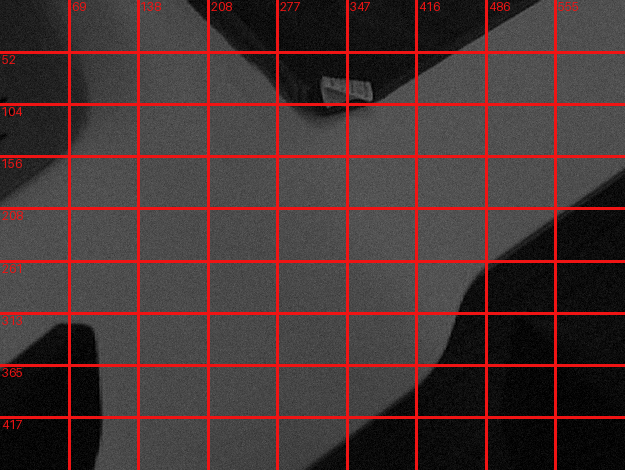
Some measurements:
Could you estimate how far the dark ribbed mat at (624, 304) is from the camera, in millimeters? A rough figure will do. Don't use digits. one thousand one hundred nine millimetres
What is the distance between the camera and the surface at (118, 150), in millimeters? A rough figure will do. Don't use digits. three hundred ninety-three millimetres
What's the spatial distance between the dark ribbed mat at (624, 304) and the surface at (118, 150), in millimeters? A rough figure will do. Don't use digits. nine hundred fourteen millimetres
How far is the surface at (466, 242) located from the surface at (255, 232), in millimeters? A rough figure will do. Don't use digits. one hundred three millimetres
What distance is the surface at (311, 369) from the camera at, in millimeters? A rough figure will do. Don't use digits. three hundred forty-seven millimetres
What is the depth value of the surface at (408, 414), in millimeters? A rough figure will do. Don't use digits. one thousand sixty-three millimetres
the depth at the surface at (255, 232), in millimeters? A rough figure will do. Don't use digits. three hundred seventy-three millimetres
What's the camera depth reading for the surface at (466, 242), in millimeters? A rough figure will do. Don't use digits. three hundred sixty-seven millimetres
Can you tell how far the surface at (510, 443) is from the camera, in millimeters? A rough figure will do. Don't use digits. one hundred twenty-two millimetres
